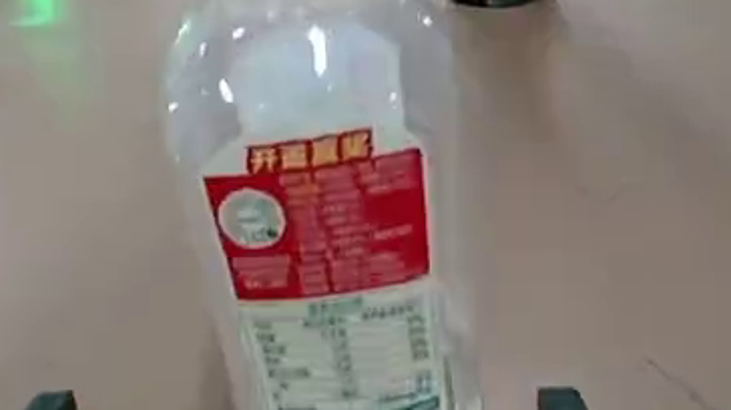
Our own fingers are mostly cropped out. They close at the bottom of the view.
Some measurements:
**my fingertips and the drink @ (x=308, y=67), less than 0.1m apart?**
Yep.

